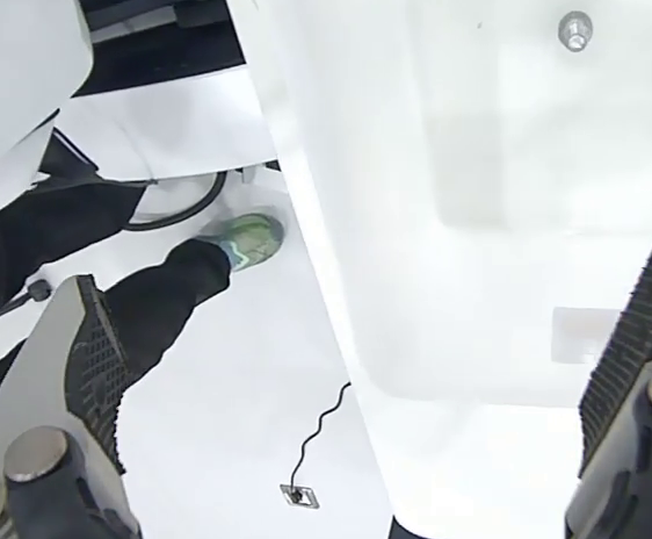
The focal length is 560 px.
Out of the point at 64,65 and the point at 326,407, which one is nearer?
the point at 64,65

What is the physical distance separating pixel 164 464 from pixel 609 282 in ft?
6.418

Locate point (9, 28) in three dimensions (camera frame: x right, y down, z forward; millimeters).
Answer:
(-153, -115, 277)

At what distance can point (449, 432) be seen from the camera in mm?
380

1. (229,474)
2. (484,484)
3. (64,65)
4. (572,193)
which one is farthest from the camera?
(229,474)

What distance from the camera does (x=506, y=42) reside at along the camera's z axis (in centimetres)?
21.2

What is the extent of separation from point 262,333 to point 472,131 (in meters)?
1.193

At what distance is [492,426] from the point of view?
0.360 metres

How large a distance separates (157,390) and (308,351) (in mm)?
591

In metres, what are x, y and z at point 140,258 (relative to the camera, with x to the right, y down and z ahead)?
(-0.468, -0.025, 1.442)

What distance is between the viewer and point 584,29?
0.650 ft

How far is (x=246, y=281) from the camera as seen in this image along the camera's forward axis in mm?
1297

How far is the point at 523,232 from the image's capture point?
26.4 cm

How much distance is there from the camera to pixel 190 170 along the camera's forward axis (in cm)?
75.8

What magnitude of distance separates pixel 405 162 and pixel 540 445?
218 millimetres

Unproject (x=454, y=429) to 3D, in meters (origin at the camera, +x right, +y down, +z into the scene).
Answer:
(0.083, 0.109, 0.375)

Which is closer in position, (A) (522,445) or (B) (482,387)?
(B) (482,387)

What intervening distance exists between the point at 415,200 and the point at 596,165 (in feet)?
0.284

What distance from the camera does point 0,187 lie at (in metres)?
0.334

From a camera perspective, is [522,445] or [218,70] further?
[218,70]

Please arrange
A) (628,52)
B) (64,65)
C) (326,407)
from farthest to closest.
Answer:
1. (326,407)
2. (64,65)
3. (628,52)

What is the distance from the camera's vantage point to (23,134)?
0.303 meters

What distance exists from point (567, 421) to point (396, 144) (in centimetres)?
20.5
